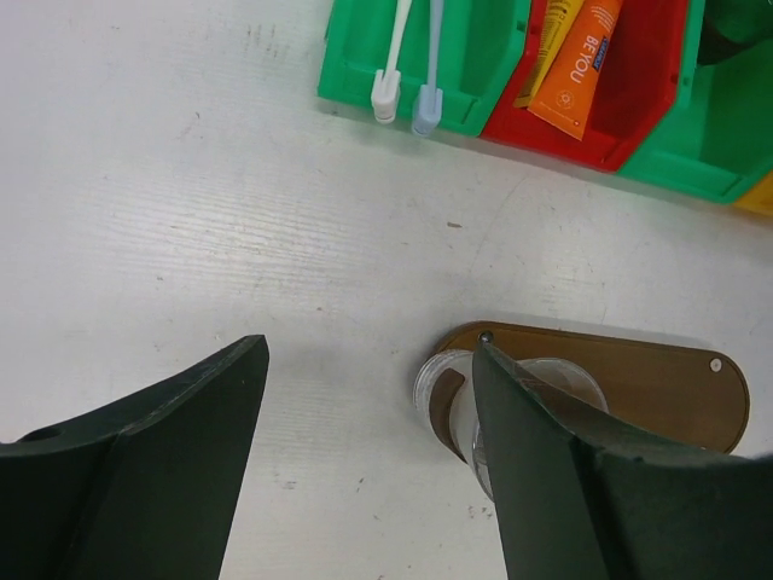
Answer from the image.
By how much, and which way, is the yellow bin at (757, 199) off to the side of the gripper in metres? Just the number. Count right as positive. 0.322
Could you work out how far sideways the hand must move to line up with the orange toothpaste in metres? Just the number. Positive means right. 0.132
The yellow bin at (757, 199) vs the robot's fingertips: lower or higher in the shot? higher
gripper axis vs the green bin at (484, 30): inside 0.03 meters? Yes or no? no
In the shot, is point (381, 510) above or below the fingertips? below
